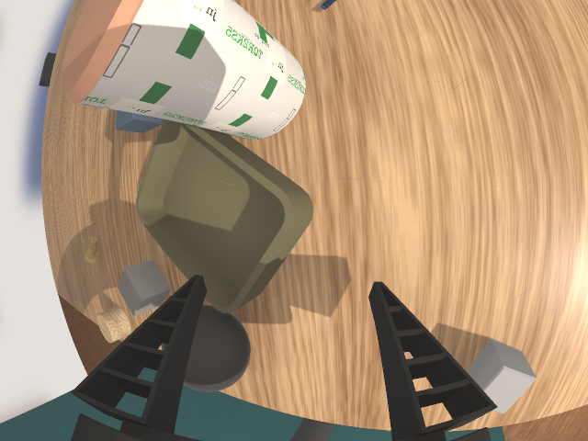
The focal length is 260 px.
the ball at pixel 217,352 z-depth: 13.9 cm
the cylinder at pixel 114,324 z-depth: 25.8 cm
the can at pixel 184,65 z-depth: 6.9 cm
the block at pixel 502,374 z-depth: 8.6 cm
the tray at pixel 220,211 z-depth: 18.0 cm
